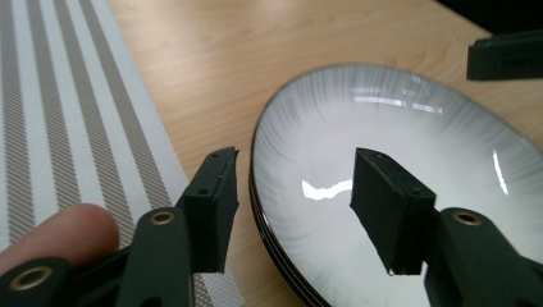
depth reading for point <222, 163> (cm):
9
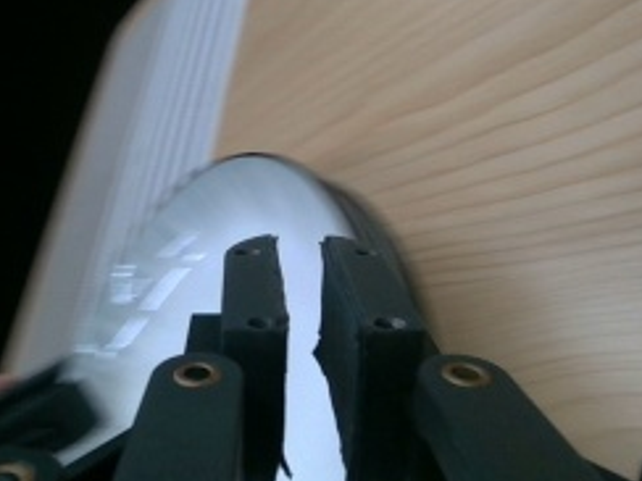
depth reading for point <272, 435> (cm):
8
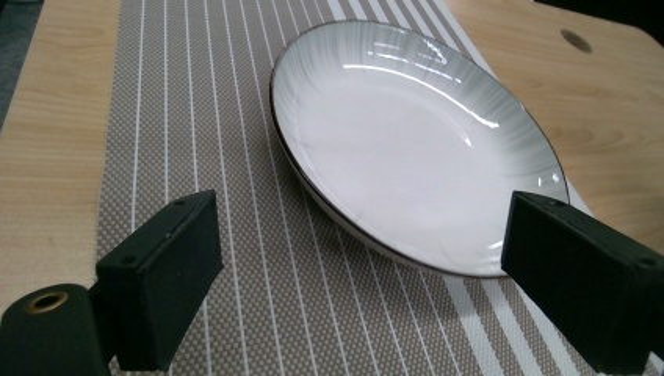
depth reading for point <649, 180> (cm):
30
